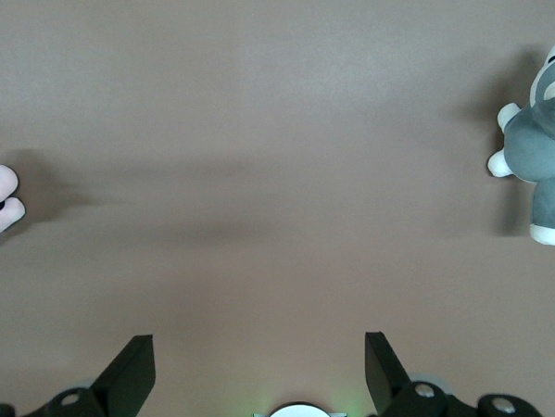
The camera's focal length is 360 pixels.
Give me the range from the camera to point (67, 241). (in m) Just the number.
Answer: 0.616
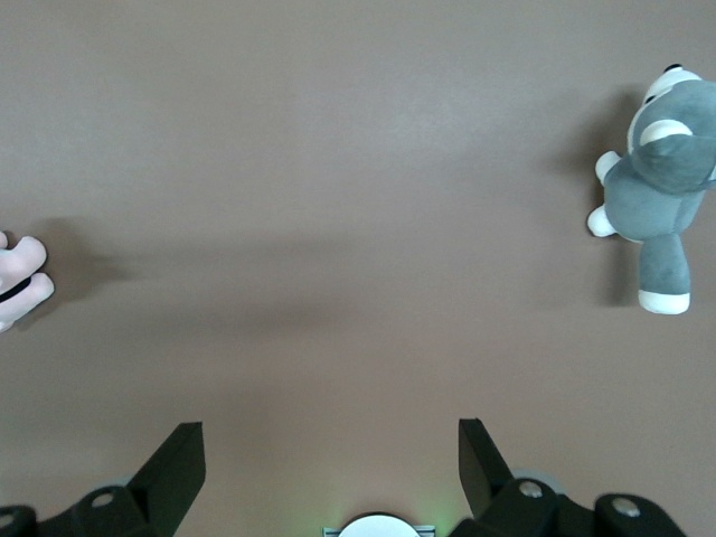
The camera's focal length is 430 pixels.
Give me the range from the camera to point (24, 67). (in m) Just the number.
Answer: 0.559
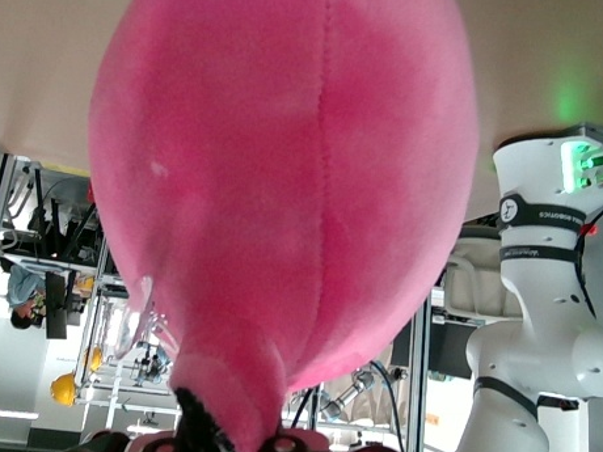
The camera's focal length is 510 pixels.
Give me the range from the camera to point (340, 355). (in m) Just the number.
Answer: 0.162
